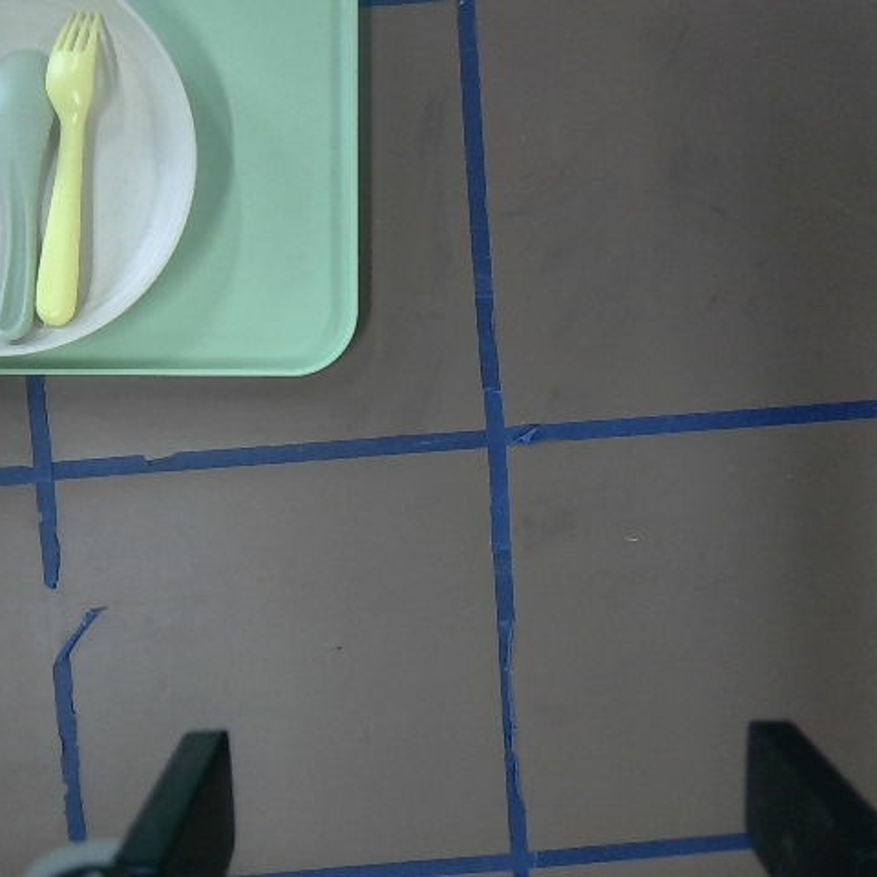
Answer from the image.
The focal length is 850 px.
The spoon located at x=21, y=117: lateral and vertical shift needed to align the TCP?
Pointing the fingers straight at the spoon located at x=21, y=117 calls for a shift of 22.2 centimeters left and 19.6 centimeters up.
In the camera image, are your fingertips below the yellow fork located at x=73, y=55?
Yes.
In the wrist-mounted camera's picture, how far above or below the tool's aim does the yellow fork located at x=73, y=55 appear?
Viewed through the wrist-mounted camera, the yellow fork located at x=73, y=55 is displaced vertically from the gripper's boresight by 22.4 centimeters up.
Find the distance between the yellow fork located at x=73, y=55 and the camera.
Along the camera's viewing axis, the yellow fork located at x=73, y=55 is 42.7 centimeters out.
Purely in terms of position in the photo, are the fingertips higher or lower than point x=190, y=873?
In the photo, the fingertips appear higher than point x=190, y=873.
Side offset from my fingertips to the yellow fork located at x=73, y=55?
Taken left-right from the claw, the yellow fork located at x=73, y=55 is located 19.0 centimeters left.
